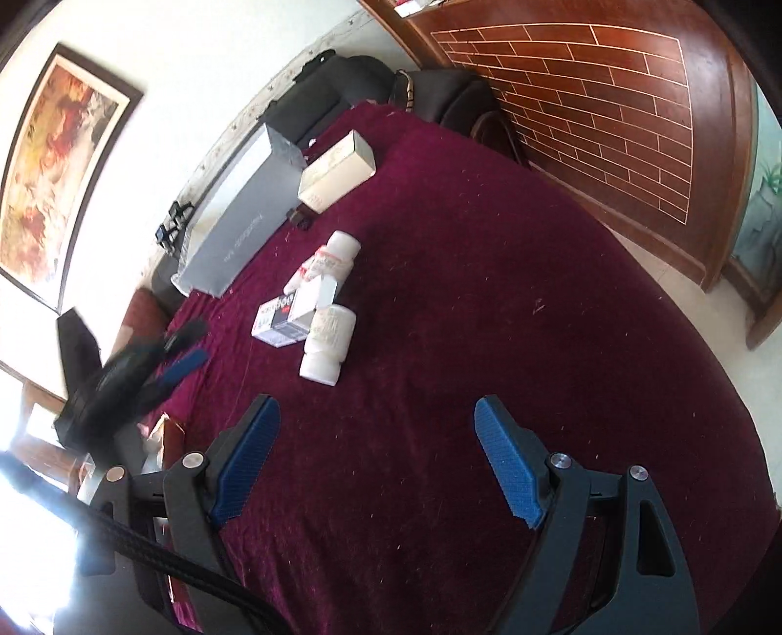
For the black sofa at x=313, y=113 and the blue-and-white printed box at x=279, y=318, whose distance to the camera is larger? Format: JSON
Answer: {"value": "black sofa"}
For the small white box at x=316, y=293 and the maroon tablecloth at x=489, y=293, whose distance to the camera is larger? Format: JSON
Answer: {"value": "small white box"}
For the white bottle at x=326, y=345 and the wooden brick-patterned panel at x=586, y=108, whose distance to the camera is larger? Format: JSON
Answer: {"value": "wooden brick-patterned panel"}
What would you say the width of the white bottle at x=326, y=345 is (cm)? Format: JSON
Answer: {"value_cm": 3.3}
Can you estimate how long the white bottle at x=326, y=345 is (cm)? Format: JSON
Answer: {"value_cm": 6.1}
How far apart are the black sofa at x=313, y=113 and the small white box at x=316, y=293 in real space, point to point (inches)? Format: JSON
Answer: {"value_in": 53.3}
